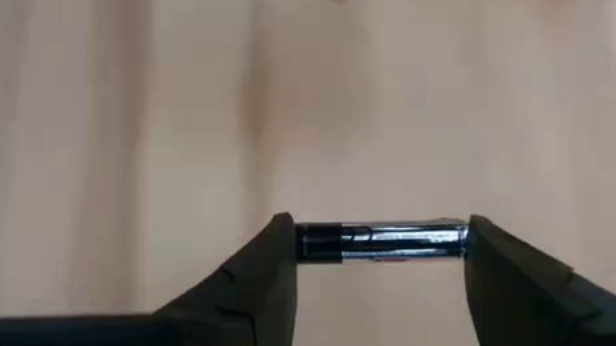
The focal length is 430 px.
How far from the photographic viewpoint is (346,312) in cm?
16.1

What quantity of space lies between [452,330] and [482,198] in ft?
0.180

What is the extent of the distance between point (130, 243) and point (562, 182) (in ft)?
0.586

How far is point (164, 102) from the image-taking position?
0.170 meters

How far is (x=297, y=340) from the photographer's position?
0.157 m

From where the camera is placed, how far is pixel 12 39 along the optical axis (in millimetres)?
169

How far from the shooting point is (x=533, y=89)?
19.0 cm

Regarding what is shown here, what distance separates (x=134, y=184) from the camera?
0.533 ft

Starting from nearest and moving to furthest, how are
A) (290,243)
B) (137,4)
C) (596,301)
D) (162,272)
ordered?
(596,301) < (290,243) < (162,272) < (137,4)

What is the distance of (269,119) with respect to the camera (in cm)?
17.3

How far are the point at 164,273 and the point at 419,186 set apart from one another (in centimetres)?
10.2

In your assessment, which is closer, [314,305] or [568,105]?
[314,305]

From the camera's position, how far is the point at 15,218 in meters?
0.156

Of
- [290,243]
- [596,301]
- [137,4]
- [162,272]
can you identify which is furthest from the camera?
[137,4]

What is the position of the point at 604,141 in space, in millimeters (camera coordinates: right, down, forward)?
(140, -15, 189)

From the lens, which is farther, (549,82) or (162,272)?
(549,82)

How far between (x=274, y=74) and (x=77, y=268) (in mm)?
101

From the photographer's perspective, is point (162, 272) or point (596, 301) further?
point (162, 272)

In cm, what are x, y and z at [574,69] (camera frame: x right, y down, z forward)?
(13.0, -5.0, 19.5)

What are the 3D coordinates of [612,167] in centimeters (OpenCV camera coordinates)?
(14.2, -0.2, 18.6)

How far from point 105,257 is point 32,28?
0.305ft

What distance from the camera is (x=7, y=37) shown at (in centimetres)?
16.9

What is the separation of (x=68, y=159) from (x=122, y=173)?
19mm
